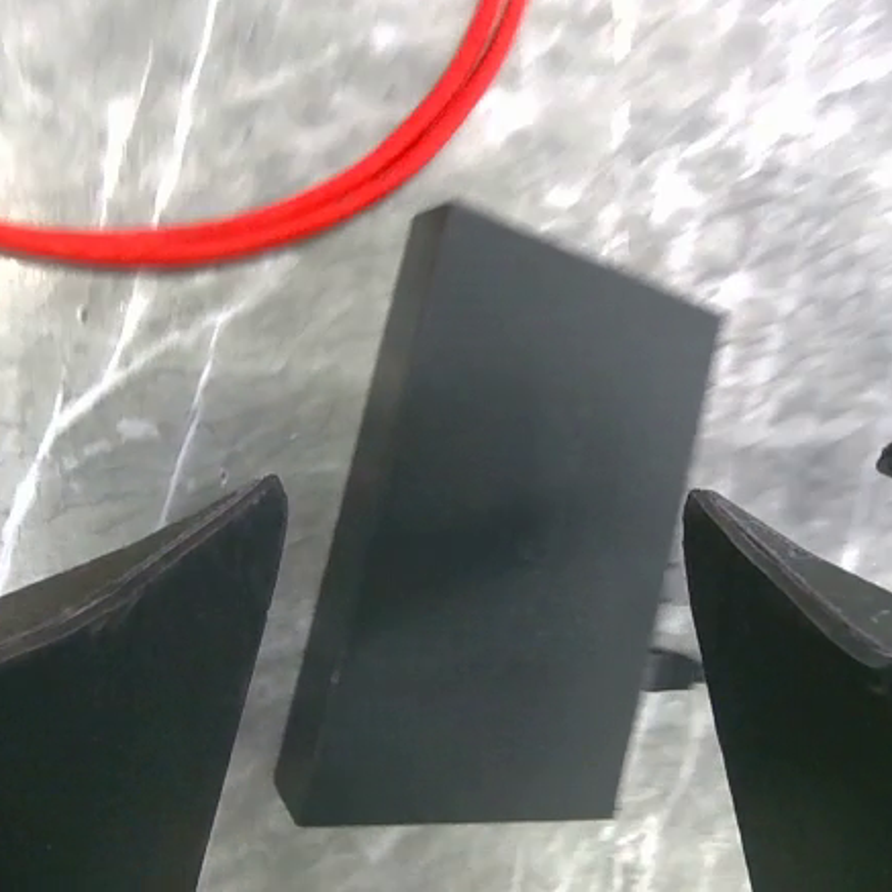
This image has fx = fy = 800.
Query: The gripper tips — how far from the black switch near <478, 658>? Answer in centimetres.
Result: I estimate 8.0 centimetres.
